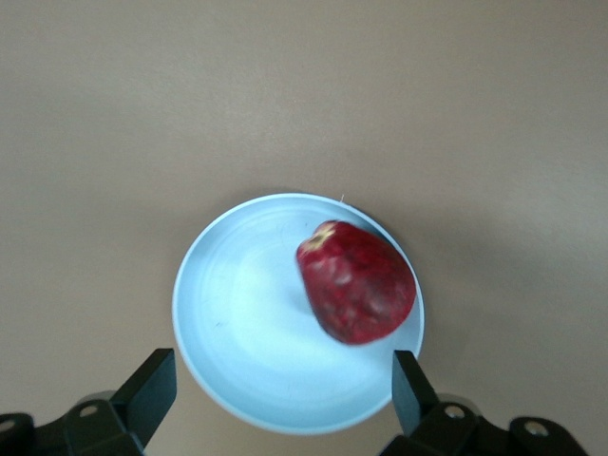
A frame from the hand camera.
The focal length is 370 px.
closest to fingertips? the blue plate at <254, 346> / the apple at <359, 284>
The apple
